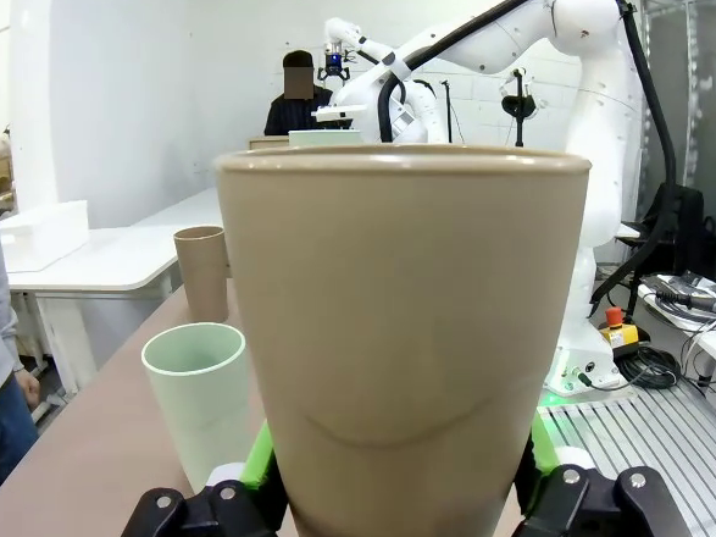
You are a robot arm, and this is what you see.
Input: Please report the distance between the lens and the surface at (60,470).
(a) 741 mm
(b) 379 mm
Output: (b) 379 mm
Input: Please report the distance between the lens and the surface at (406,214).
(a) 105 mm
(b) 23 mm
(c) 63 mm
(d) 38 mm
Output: (c) 63 mm
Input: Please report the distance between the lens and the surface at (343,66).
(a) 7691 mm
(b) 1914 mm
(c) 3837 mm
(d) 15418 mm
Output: (b) 1914 mm
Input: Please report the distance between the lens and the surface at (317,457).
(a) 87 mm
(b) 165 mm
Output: (a) 87 mm
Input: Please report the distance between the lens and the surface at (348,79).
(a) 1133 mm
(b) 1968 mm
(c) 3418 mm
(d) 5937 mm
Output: (b) 1968 mm
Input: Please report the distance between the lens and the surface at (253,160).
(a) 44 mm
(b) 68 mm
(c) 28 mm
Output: (b) 68 mm
